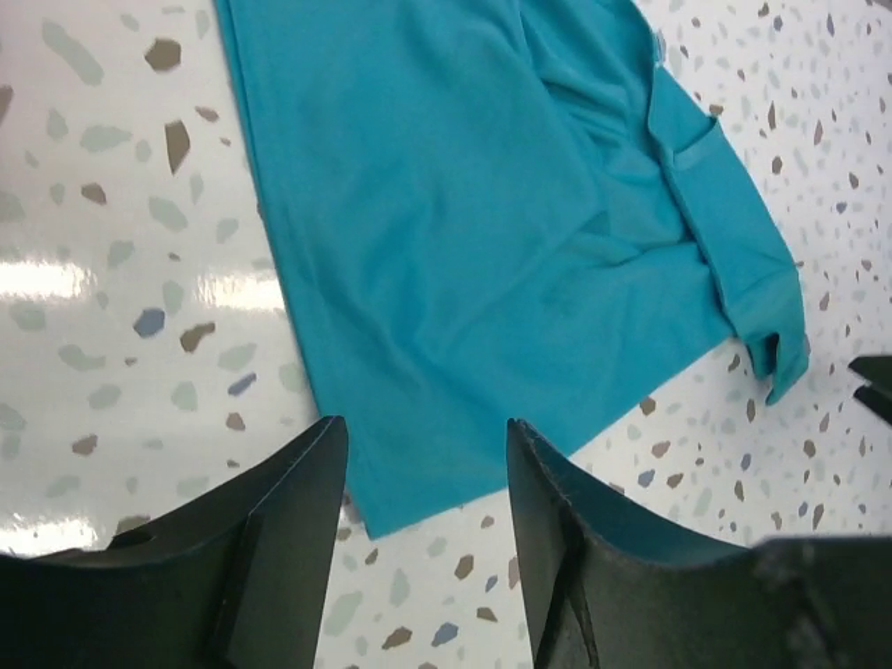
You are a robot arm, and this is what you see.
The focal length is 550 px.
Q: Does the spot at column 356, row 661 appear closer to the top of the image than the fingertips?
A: No.
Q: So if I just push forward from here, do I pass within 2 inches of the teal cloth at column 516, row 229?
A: no
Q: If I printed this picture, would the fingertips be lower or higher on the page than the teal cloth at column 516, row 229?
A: In the picture, the fingertips appear lower than the teal cloth at column 516, row 229.
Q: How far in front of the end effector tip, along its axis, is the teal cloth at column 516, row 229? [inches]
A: Roughly 8.4 inches ahead of the tips.
